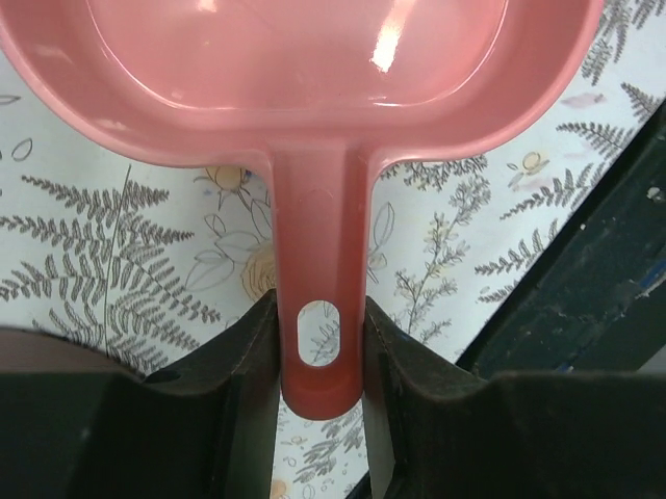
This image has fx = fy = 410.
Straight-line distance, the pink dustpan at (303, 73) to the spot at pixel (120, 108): 0.049 m.
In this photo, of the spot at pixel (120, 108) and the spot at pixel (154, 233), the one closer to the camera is the spot at pixel (120, 108).
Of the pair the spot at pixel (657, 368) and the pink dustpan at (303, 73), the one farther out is the spot at pixel (657, 368).
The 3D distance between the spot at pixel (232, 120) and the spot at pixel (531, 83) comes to 0.080 m.
